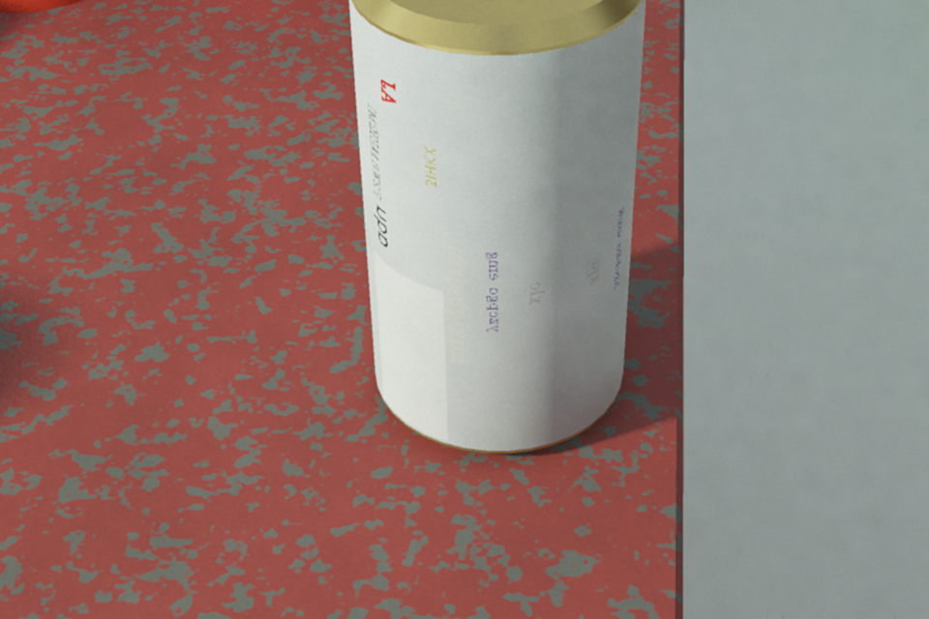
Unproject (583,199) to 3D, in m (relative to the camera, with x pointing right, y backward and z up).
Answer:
(0.027, -0.346, 0.025)

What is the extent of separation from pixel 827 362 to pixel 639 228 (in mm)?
1167

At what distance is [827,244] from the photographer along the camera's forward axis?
175.0 centimetres

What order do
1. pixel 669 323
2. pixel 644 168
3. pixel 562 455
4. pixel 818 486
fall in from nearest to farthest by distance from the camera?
pixel 562 455 < pixel 669 323 < pixel 644 168 < pixel 818 486

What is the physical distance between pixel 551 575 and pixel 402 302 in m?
0.074

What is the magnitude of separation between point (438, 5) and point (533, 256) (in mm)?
62

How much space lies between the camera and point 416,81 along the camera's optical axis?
0.327 meters

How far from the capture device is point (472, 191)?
0.339 metres

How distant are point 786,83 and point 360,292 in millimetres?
1676

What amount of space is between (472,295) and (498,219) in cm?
2.3

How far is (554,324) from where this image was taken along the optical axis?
0.364 meters

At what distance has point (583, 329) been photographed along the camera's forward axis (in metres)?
0.371

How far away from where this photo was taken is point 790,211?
1.802 m

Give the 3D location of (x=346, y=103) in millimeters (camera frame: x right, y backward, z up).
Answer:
(-41, -531, 71)

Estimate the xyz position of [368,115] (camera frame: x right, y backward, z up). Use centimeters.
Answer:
(-2.2, -34.7, 4.4)

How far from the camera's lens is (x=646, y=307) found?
1.441ft

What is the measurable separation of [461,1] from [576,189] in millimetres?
49

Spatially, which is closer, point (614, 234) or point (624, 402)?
point (614, 234)

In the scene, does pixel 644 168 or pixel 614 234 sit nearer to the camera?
pixel 614 234

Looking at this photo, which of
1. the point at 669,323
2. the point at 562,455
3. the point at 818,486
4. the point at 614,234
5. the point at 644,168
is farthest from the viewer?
the point at 818,486

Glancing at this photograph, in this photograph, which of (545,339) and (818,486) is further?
(818,486)

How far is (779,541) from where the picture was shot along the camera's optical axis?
1.394 metres

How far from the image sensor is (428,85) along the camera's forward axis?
32.6 cm
